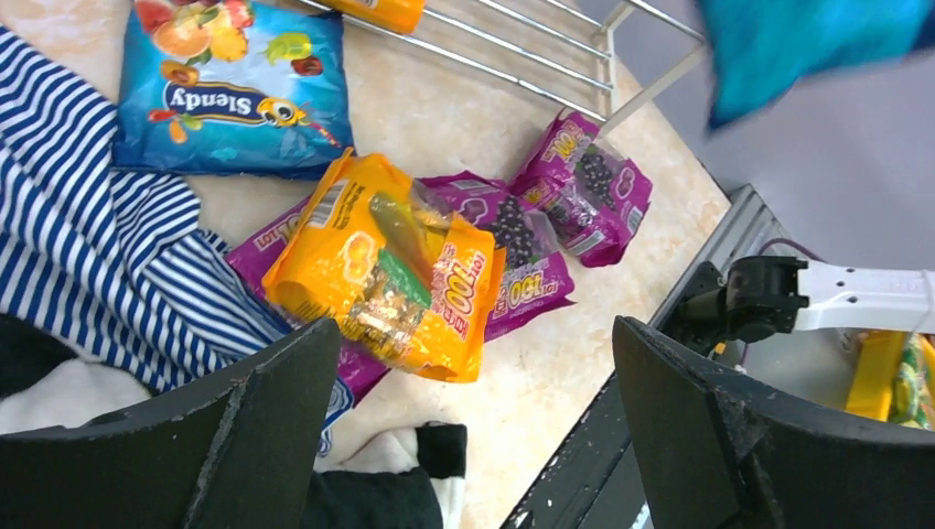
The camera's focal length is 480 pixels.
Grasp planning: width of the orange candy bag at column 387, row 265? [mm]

166 millimeters

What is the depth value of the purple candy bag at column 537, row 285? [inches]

18.9 inches

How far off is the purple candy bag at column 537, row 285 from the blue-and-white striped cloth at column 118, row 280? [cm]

34.8 centimeters

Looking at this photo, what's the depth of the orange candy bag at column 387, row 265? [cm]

34.5 centimeters

